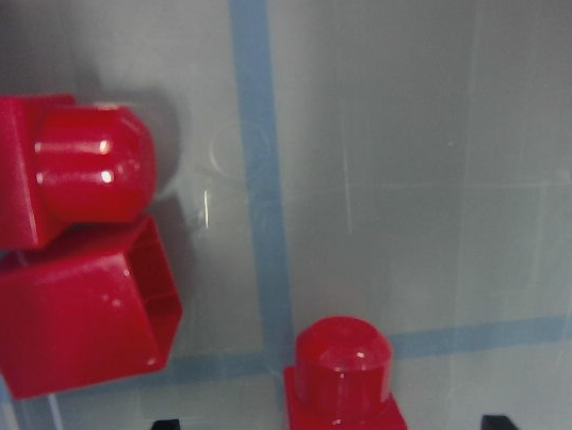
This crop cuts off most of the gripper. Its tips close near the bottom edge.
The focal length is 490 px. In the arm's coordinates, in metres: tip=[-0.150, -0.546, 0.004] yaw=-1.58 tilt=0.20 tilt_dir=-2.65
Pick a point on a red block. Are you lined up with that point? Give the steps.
Red block: at (346, 415)
Spot straight below the gripper: (327, 429)
Offset right in the picture: about 0.001 m
Offset up in the picture: about 0.022 m
Picture right, in the arm's axes = (cos(yaw), sin(yaw)) = (cos(-1.58), sin(-1.58)) = (-0.009, -1.000)
Picture up, in the arm's axes = (-sin(yaw), cos(yaw)) = (1.000, -0.009)
Move = offset right * picture right + offset up * picture up = 0.001 * (-0.009, -1.000) + 0.022 * (1.000, -0.009) = (0.022, -0.001) m
New position = tip + move = (-0.150, -0.546) + (0.022, -0.001) = (-0.128, -0.547) m
Distance to move = sqrt(0.022^2 + (-0.001)^2) = 0.022 m
Lined up (within 0.02 m)? 0.022 >= 0.02, so no
